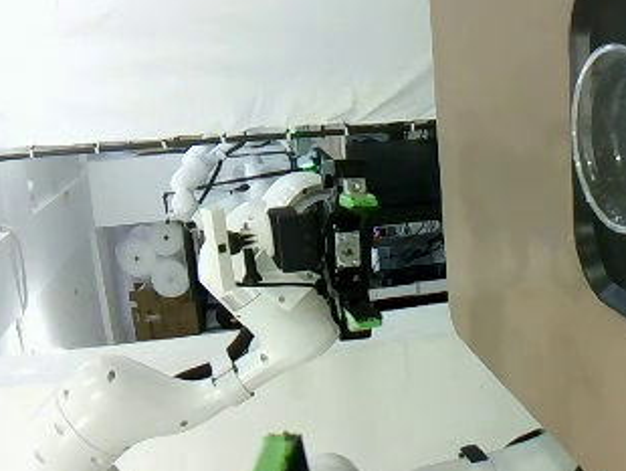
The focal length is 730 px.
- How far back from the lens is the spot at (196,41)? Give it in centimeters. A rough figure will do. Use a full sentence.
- The spot at (196,41) is at a depth of 245 centimeters.
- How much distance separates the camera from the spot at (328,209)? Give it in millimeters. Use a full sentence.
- Seen from the camera, the spot at (328,209) lies at a depth of 611 millimeters.
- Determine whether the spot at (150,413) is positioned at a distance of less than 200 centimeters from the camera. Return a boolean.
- True
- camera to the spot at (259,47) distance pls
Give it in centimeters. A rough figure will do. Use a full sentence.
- In this image, the depth of the spot at (259,47) is roughly 246 centimeters.
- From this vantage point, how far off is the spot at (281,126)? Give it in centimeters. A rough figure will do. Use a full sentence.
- From where the picture was taken, the spot at (281,126) is about 255 centimeters away.
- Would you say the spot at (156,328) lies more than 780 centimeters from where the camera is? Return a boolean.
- False
